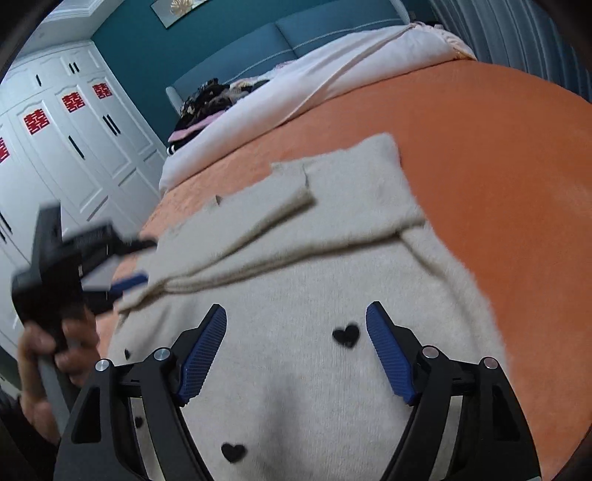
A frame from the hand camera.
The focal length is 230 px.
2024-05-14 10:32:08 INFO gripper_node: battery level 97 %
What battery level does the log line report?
The log line reports a battery level of 97 %.
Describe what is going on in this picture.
A light knit garment with small black hearts lies on an orange bed in a bedroom, with two black gripper jaws with blue pads in front of it. A hand holding a similar black device reaches in from the left. White bedding and a pile of clothes are further back, near a blue-green headboard and white wardrobes.
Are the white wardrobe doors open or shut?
They are shut.
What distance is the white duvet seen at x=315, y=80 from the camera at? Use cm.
66.8cm
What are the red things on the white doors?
They are red decorations shaped like Chinese double happiness characters.
